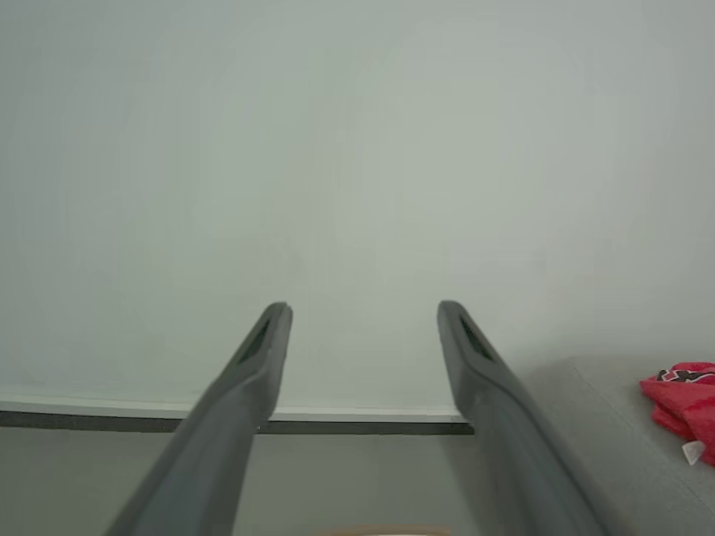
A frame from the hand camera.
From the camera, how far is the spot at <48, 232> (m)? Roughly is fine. approx. 0.46 metres
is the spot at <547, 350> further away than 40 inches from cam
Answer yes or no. no
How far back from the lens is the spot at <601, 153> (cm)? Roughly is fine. approx. 58 centimetres
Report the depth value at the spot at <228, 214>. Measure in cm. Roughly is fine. approx. 50 centimetres
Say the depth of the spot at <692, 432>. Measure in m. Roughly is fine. approx. 0.43 metres
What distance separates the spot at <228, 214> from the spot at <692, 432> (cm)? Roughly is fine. approx. 67 centimetres
